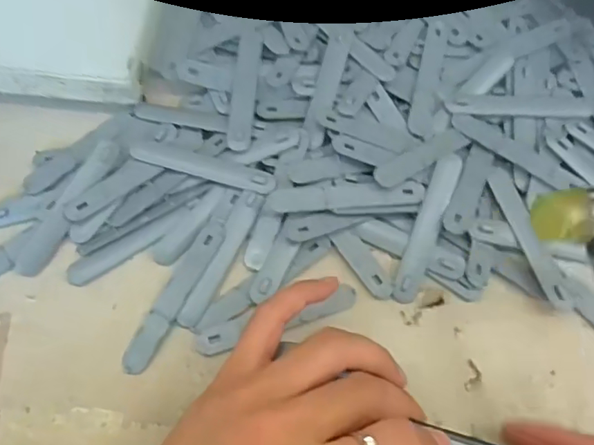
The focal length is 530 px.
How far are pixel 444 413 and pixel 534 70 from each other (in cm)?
23.6

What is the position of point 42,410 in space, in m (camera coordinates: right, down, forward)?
(-0.137, 0.101, 0.286)

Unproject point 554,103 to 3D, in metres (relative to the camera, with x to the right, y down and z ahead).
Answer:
(0.172, -0.079, 0.359)

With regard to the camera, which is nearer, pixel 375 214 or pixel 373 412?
pixel 373 412

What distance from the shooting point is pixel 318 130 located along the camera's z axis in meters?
0.347

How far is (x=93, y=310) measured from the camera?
0.309 m

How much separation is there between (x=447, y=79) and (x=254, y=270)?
0.186m

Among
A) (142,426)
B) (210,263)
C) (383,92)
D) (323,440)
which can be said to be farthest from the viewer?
(383,92)

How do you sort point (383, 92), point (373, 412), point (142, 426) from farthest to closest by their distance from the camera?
point (383, 92) > point (142, 426) > point (373, 412)

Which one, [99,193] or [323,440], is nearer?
[323,440]

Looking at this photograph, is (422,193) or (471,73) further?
(471,73)

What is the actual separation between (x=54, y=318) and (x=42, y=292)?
0.064ft

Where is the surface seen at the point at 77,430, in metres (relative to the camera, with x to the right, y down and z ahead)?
(-0.117, 0.111, 0.283)

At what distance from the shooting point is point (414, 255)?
0.322m

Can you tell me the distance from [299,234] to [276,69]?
0.120m

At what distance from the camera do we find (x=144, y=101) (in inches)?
14.42

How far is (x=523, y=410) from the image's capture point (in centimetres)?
29.4

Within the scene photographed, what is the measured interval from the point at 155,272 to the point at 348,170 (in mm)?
135

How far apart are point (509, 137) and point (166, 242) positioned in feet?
0.756

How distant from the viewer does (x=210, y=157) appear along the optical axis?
342 millimetres

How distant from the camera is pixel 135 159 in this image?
33.8 centimetres

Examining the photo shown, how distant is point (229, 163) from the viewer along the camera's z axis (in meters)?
0.341

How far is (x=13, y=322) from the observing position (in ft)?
0.995
